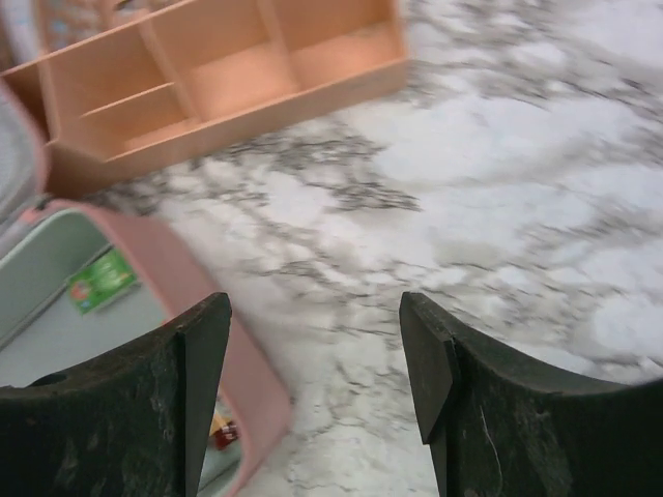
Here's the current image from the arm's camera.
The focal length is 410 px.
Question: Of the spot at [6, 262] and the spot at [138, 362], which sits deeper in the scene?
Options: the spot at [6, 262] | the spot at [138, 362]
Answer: the spot at [6, 262]

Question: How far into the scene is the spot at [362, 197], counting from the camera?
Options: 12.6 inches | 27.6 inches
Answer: 12.6 inches

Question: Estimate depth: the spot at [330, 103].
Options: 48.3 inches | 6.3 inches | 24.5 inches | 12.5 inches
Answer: 12.5 inches

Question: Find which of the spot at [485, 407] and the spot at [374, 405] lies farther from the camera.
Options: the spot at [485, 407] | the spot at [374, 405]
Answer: the spot at [374, 405]

